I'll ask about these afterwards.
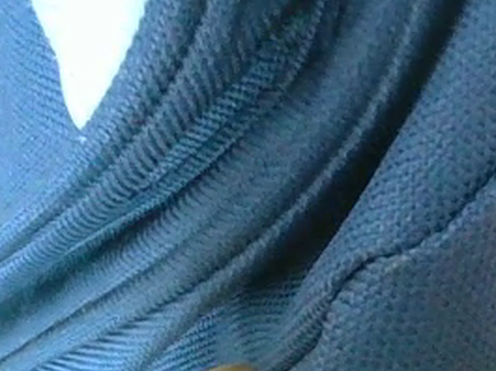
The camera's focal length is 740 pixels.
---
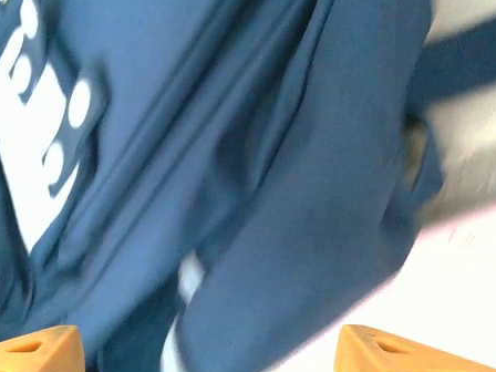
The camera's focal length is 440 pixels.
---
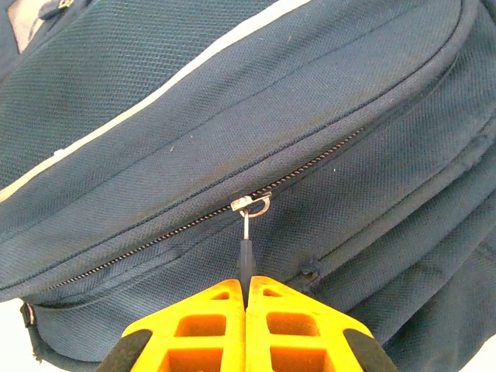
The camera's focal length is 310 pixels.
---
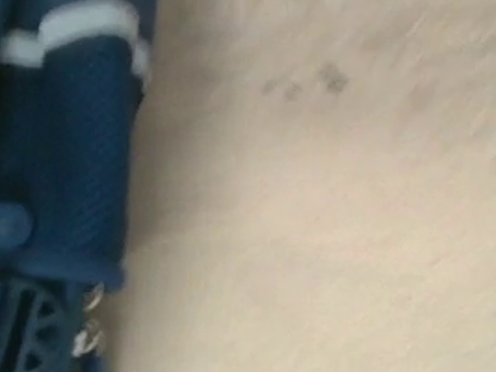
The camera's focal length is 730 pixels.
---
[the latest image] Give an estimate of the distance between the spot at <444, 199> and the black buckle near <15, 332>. About 14.5 centimeters
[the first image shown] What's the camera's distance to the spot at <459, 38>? About 6.9 centimeters
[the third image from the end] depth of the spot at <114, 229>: About 16.4 centimeters
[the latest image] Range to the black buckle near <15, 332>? About 21.6 centimeters
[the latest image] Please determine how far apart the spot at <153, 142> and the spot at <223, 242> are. About 5.0 centimeters
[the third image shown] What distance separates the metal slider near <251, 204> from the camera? About 10.3 centimeters
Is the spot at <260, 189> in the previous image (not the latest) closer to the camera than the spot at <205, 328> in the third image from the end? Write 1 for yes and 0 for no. 1
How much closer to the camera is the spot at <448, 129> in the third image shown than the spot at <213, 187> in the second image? 4.2 centimeters
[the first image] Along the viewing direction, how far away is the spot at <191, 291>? About 9.6 centimeters
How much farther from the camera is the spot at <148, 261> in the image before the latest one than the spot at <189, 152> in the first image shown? 2.6 centimeters
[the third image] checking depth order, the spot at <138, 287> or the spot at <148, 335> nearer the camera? The spot at <148, 335>
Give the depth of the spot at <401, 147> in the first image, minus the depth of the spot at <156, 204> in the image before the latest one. -3.1 centimeters
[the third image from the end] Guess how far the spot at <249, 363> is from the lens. About 13.9 centimeters
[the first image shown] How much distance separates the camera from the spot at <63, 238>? About 10.5 centimeters
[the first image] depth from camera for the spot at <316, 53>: About 8.1 centimeters
